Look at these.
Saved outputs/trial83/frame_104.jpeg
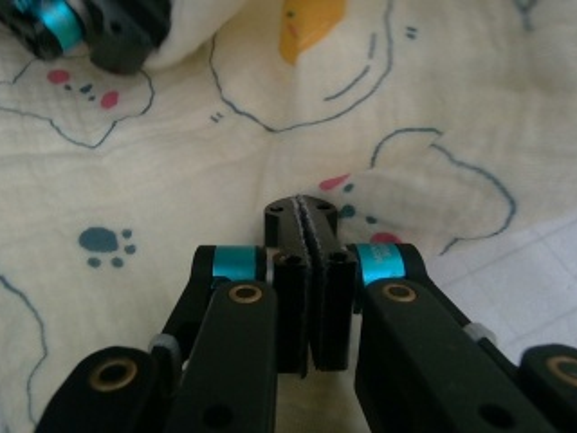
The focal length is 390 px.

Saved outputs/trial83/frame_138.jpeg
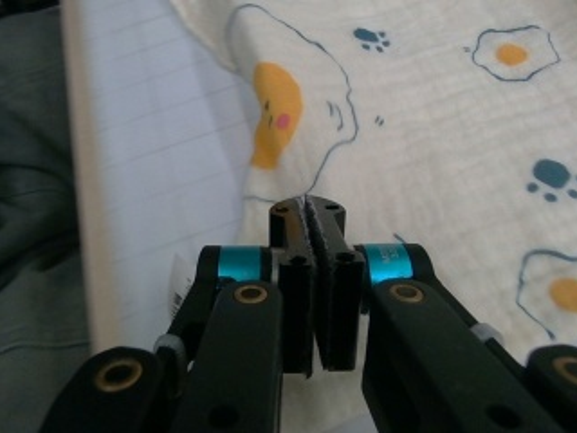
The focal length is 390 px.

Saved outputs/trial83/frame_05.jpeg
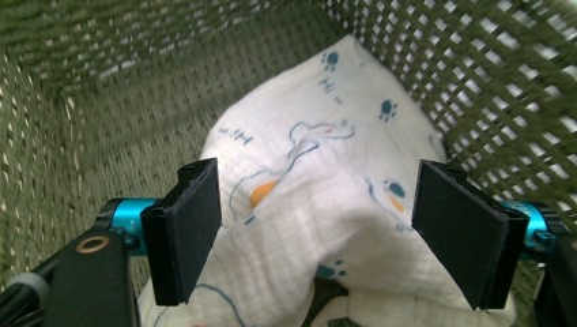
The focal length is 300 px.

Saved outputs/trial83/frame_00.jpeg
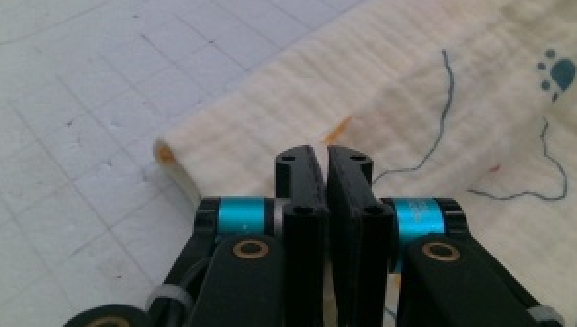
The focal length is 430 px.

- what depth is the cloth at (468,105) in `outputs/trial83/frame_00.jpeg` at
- 149 mm
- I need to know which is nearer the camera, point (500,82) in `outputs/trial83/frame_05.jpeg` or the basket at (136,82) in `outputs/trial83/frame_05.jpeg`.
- point (500,82) in `outputs/trial83/frame_05.jpeg`
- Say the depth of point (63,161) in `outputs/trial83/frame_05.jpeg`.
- 223 mm
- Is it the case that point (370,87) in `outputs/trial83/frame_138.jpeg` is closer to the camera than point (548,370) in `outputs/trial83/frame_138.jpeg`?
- no
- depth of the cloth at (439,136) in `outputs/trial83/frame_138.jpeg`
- 140 mm
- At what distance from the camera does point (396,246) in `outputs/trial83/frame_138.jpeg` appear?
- 83 mm
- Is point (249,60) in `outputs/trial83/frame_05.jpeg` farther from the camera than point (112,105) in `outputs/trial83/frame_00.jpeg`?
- yes
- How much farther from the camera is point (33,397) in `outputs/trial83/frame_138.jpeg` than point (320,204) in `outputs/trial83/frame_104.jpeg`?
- 106 mm
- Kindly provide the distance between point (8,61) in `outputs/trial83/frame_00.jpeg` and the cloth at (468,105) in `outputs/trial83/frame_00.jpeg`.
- 181 mm
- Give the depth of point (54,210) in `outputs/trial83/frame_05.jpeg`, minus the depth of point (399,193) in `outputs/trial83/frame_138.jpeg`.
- 58 mm
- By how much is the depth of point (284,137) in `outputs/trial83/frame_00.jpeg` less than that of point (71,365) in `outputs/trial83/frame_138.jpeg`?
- 67 mm
